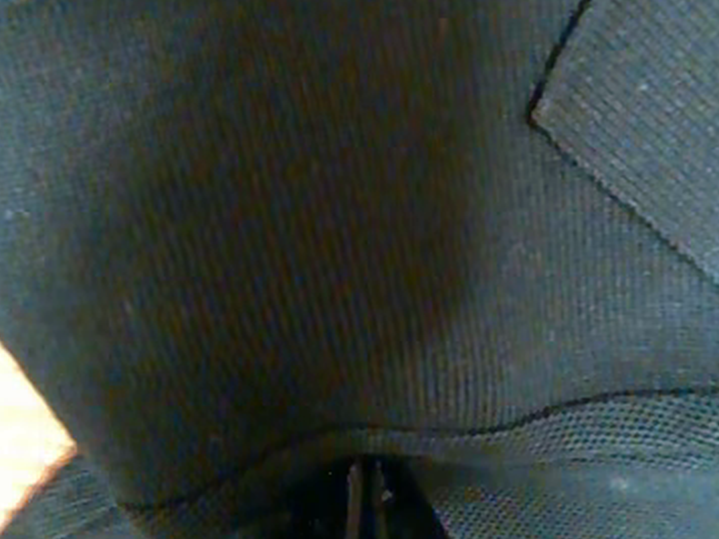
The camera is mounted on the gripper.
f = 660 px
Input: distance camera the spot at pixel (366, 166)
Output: 0.095 meters
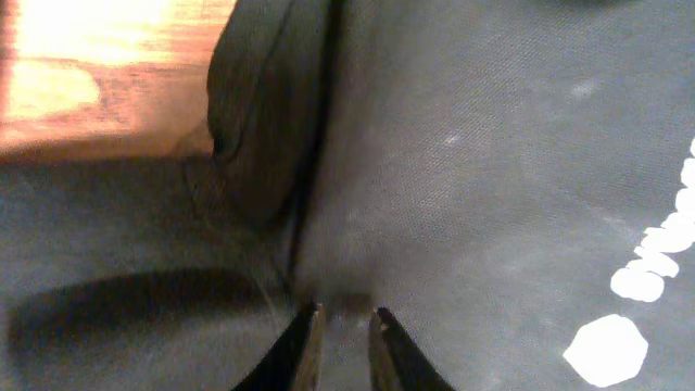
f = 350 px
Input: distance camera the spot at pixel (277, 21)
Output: 0.091 meters
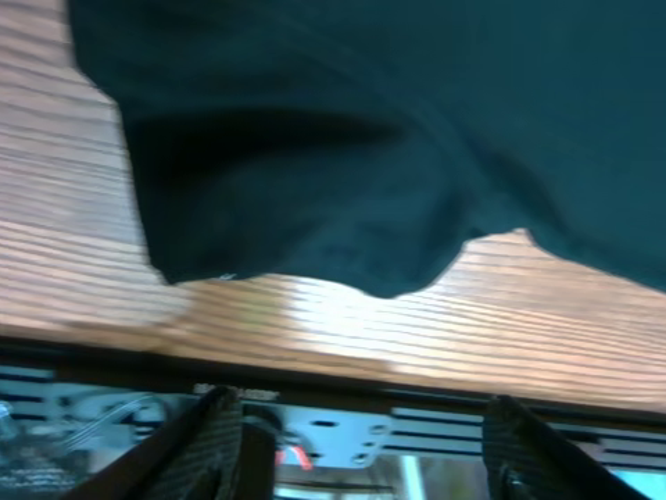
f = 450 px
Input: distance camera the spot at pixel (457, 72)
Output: 0.175 meters
